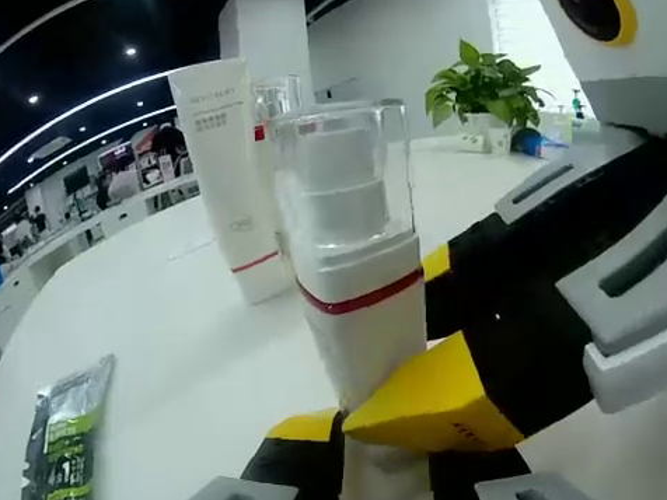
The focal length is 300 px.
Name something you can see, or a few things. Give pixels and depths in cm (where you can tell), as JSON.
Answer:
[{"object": "white pump bottle", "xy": [351, 286], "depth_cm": 6.2}, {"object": "potted plant", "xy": [485, 80], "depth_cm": 67.5}, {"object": "green sachet", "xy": [65, 443]}, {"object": "white table", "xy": [185, 339], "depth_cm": 20.3}]

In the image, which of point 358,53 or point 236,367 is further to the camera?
point 358,53

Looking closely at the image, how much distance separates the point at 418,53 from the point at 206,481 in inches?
113.32

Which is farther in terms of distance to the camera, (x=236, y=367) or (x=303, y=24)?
(x=303, y=24)

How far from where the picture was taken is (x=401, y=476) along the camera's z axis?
89mm

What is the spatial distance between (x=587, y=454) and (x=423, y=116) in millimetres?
2747

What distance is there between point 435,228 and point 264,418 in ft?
0.814

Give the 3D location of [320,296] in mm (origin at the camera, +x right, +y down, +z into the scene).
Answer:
(-3, 10, 65)

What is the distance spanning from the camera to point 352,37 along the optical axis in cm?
263.0

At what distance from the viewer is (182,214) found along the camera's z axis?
2.191 feet

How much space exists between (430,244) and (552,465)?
21.9cm

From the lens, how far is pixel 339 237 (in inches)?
2.44

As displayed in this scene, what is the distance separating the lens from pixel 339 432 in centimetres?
8.7

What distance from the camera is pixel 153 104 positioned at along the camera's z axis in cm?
414.2

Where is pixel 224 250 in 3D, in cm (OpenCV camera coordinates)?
(-8.2, -0.1, 21.2)

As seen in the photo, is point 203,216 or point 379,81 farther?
point 379,81

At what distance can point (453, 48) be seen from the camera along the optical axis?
188.1 centimetres

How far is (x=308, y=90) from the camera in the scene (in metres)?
2.575
